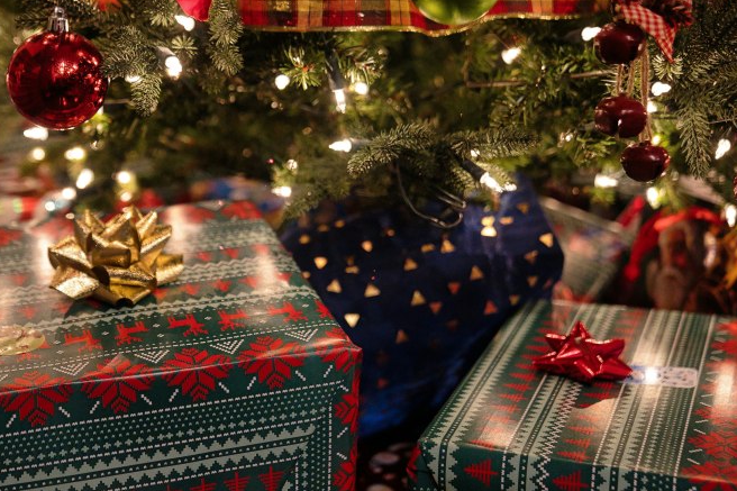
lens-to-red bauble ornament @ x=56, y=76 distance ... 105.4cm
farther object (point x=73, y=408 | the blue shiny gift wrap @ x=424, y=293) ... the blue shiny gift wrap @ x=424, y=293
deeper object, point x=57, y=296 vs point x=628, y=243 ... point x=628, y=243
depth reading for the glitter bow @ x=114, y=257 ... 116.4cm
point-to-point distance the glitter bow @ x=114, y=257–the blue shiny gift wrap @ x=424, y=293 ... 27.4cm
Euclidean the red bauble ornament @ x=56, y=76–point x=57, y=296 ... 19.9cm
